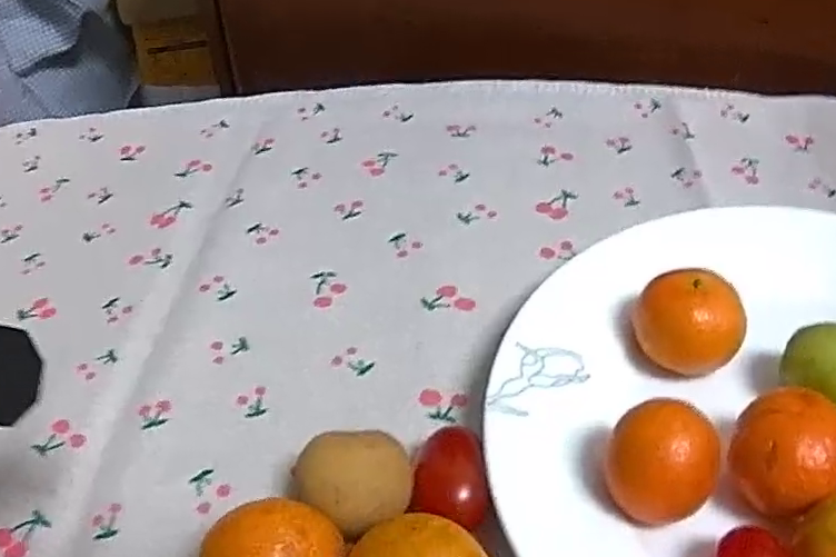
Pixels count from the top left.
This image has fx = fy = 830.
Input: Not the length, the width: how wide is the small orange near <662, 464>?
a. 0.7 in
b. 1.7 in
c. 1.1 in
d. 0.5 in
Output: c
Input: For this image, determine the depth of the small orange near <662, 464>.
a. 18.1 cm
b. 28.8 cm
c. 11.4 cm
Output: a
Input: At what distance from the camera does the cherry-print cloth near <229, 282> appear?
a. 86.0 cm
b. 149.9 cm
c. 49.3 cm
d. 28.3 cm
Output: d
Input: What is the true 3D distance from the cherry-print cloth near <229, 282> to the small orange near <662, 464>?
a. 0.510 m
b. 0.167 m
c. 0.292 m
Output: b
